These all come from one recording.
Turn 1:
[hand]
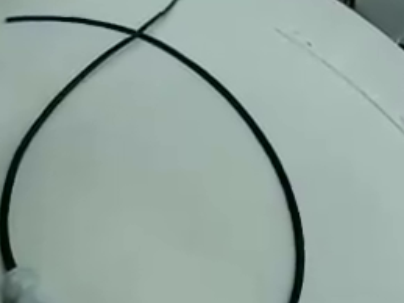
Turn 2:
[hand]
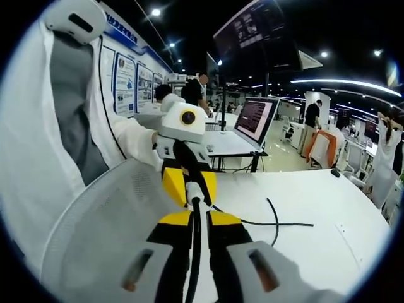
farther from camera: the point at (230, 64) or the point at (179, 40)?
The point at (179, 40)
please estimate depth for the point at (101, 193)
165mm
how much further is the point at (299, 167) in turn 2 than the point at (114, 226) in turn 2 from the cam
2045mm
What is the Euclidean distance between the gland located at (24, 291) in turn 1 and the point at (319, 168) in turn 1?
272mm
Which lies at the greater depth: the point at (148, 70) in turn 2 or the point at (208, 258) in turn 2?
The point at (148, 70) in turn 2
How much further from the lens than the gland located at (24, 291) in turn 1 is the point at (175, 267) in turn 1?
48mm
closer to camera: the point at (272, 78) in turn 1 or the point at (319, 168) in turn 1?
The point at (319, 168) in turn 1
